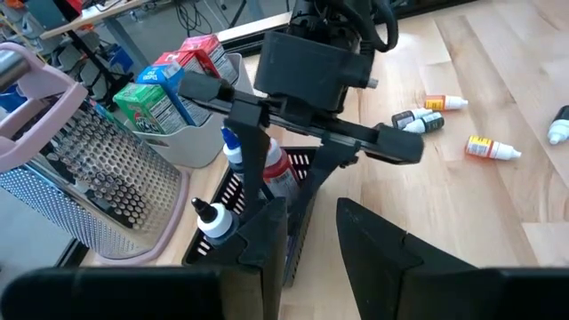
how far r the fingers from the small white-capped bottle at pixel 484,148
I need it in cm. ~27.8 centimetres.
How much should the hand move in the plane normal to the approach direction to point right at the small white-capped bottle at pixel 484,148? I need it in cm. Right by 19.8 centimetres; down by 3.2 centimetres.
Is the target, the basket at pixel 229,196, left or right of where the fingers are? Left.
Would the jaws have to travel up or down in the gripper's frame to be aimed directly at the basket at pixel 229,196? Down.
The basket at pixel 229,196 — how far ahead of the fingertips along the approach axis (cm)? ~21.3 centimetres.
